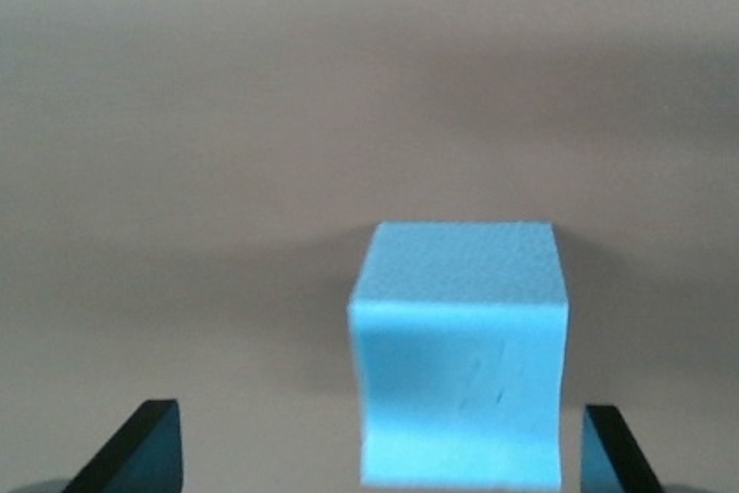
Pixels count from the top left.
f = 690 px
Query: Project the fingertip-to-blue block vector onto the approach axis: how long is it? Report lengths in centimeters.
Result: 2.6 centimeters.
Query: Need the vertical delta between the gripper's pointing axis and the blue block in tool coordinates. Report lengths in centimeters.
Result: Up: 2.0 centimeters.
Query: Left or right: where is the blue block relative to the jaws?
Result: Right.
